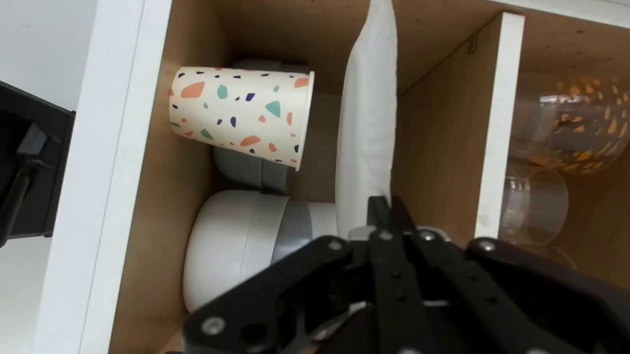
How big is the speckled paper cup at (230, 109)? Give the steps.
True size ~ 11.3 cm
Edge pixels: (170, 100), (307, 121)
Apparent size = sqrt((307 - 170)**2 + (121 - 100)**2) = 139 px
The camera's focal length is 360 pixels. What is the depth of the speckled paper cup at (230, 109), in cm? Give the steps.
Distance from the camera = focal length * true size / apparent size = 360 * 11.3 / 139 = 29.3 cm
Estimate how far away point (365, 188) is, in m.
0.169
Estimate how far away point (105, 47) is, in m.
0.260
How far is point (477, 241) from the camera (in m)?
0.123
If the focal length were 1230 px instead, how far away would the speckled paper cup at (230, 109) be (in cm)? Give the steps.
Distance from the camera = focal length * true size / apparent size = 1230 * 11.3 / 139 = 100.0 cm
